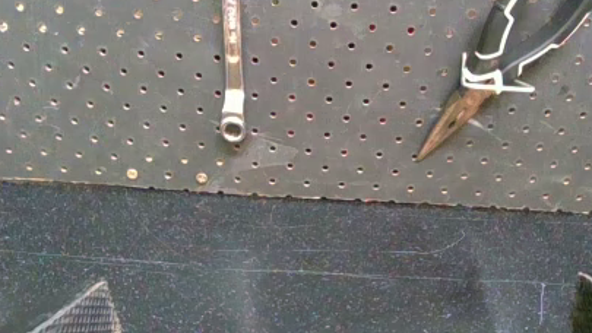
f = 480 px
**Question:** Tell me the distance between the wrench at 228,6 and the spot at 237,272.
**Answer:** 16.8 cm

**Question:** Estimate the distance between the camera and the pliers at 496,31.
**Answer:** 27.1 cm

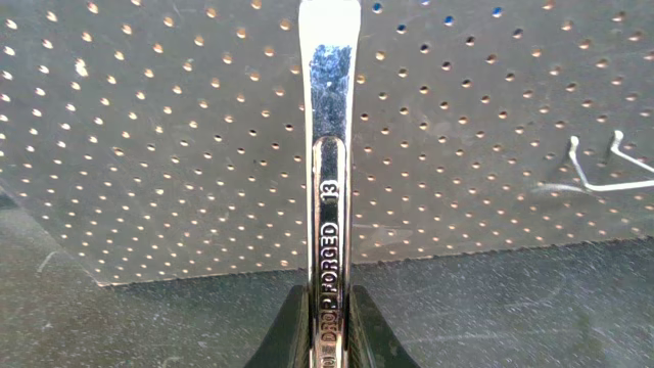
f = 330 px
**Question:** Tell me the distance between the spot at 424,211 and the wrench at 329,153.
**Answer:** 21.7 cm

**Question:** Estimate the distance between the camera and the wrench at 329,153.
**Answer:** 7.6 cm

